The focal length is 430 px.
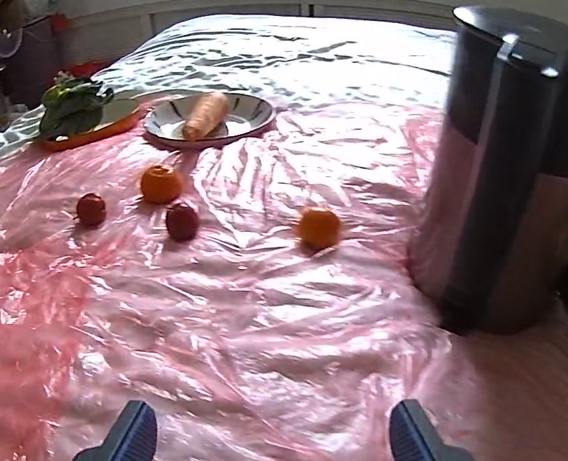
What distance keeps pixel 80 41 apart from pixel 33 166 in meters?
1.987

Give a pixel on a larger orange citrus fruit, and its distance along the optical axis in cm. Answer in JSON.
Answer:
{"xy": [161, 182], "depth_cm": 44.4}

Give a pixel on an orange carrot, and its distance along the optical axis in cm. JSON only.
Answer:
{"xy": [207, 114], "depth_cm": 56.9}

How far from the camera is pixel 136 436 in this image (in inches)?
3.70

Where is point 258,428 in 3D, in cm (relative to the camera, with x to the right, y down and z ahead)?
(-1.4, 11.0, 22.1)

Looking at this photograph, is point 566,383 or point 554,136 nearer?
point 554,136

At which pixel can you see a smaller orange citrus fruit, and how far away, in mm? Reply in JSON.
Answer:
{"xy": [320, 228], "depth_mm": 382}

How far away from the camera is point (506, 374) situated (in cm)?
26.2

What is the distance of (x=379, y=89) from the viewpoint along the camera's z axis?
0.728 meters

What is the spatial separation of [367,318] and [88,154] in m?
0.426

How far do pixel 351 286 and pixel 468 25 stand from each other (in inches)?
8.47

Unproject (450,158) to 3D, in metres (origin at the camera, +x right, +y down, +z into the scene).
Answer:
(0.119, -0.055, 0.292)

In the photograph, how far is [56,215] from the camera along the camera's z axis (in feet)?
1.395

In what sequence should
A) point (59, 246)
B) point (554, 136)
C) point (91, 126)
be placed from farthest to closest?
point (91, 126) → point (59, 246) → point (554, 136)

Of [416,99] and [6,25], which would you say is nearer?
[416,99]

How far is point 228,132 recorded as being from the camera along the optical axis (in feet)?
2.060

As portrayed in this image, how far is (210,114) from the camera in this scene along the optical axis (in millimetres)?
577

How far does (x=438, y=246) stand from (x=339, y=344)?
4.91 inches

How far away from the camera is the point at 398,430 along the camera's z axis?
0.103 m

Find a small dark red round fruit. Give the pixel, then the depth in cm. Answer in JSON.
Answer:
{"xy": [91, 209], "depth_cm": 41.2}

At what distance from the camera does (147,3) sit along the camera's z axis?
193.5 centimetres

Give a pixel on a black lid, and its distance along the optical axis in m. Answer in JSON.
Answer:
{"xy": [548, 40], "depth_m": 0.204}
